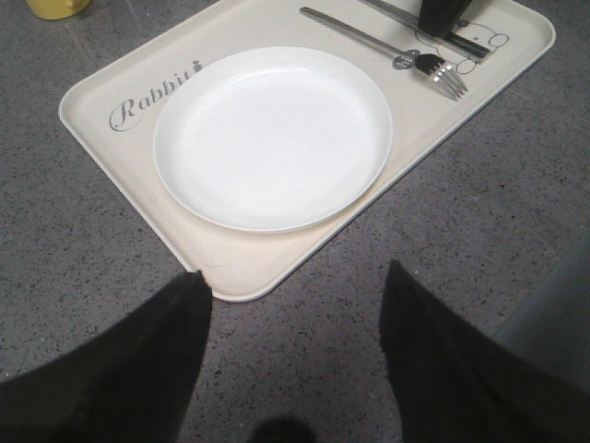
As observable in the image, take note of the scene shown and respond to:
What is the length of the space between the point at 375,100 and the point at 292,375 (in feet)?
0.71

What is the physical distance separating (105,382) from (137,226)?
0.28 metres

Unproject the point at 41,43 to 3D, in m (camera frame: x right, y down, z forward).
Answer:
(-0.260, -0.160, 0.465)

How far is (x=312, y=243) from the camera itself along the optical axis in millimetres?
312

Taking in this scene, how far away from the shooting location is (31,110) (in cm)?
41.2

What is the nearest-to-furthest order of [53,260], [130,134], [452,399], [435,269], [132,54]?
[452,399]
[435,269]
[53,260]
[130,134]
[132,54]

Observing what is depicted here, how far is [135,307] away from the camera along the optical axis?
29.9cm

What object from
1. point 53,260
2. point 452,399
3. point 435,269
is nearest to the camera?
point 452,399

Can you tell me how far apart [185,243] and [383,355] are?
152mm

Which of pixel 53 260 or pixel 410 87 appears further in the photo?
pixel 410 87

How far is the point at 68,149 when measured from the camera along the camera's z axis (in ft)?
1.26

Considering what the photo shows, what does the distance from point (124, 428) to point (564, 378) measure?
0.860 feet

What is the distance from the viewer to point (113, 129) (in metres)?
0.39

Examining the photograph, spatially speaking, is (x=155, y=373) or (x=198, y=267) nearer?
(x=155, y=373)

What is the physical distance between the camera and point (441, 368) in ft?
0.28

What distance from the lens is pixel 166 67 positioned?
1.397 feet

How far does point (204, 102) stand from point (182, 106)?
19 mm

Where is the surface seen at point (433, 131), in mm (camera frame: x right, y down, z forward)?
(109, -55, 359)

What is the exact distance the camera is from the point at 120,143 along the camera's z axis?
379 mm

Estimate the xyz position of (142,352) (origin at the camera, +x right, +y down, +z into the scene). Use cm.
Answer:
(-2.8, 2.7, 8.2)

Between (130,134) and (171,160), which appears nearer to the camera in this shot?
(171,160)

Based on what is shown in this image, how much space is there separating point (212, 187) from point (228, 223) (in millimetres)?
38

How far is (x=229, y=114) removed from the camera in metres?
0.38
